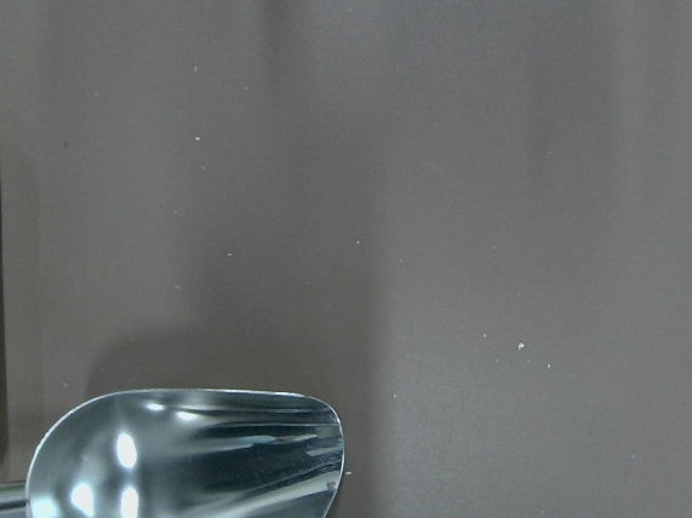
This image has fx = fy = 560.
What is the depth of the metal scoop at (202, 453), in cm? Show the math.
Real span: about 14.7 cm
Edges: (35, 453), (342, 453)
Span in the image = 342 - 35 = 307 px
Distance from the camera = focal length * real span / span in the image = 560 * 14.7 / 307 = 26.8 cm
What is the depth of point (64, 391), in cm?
31.5
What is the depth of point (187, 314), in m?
0.31
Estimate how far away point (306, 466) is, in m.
0.30
